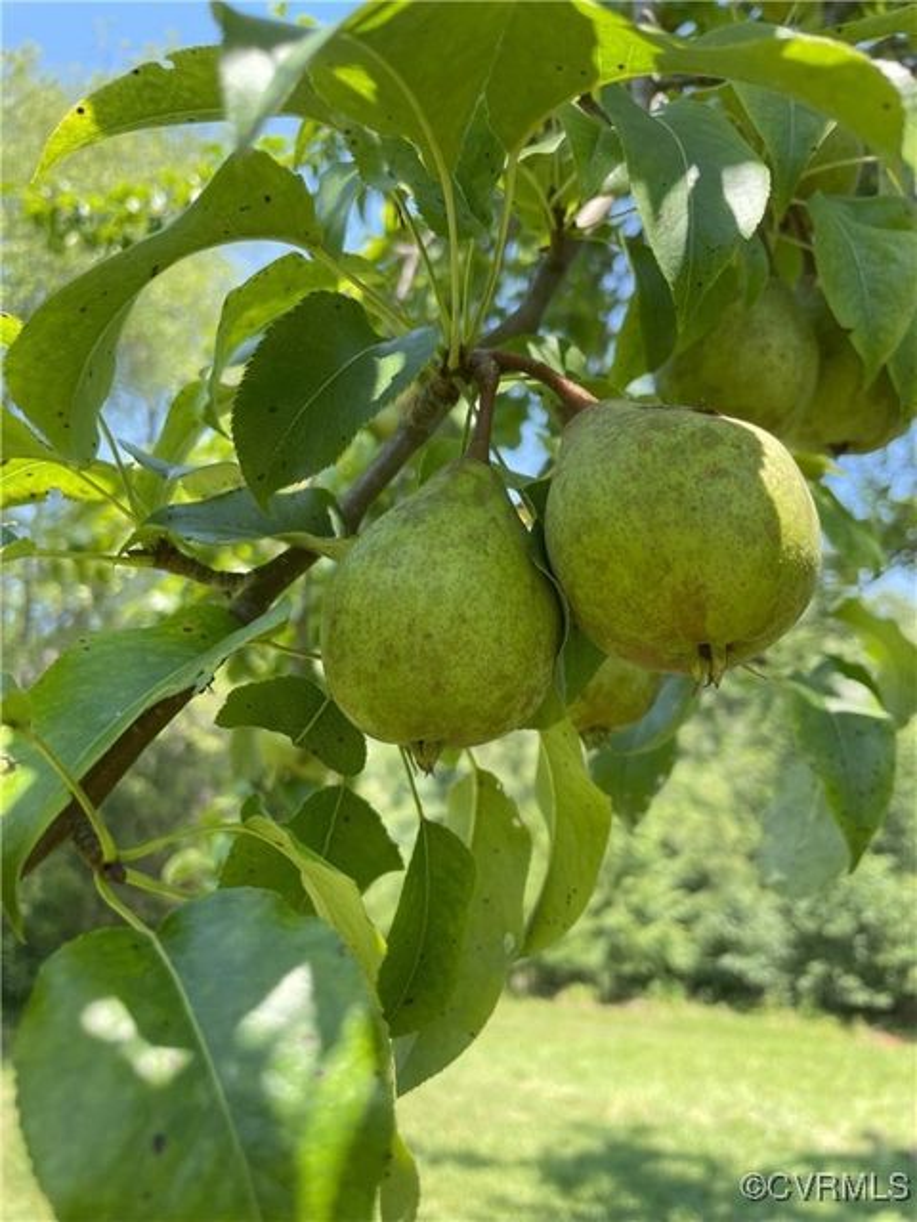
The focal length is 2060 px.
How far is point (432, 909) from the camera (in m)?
0.553
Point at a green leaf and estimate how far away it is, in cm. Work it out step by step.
Location: (480, 930)
Edges: (438, 1072), (495, 778)
Size in pixels = √((495 - 438)² + (1072 - 778)²) = 299 px
Physical size ≈ 8.7 cm
Distance from the camera = focal length · physical size / size in pixels = 2060 · 8.7 / 299 = 59.9 cm
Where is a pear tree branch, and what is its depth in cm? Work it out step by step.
Location: (304, 558)
Edges: (23, 867), (574, 243)
Size in pixels = √((574 - 23)² + (867 - 243)²) = 832 px
Physical size ≈ 22.7 cm
Distance from the camera = focal length · physical size / size in pixels = 2060 · 22.7 / 832 = 56.2 cm
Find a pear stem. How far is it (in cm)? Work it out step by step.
Location: (539, 373)
Edges: (478, 350), (593, 403)
Size in pixels = √((593 - 478)² + (403 - 350)²) = 127 px
Physical size ≈ 3.3 cm
Distance from the camera = focal length · physical size / size in pixels = 2060 · 3.3 / 127 = 53.5 cm
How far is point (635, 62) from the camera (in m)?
0.476
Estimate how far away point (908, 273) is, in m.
0.571
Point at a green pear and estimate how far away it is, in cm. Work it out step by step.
Location: (442, 619)
Edges: (415, 757), (472, 459)
Size in pixels = √((472 - 415)² + (757 - 459)²) = 303 px
Physical size ≈ 7.2 cm
Distance from the camera = focal length · physical size / size in pixels = 2060 · 7.2 / 303 = 49.0 cm
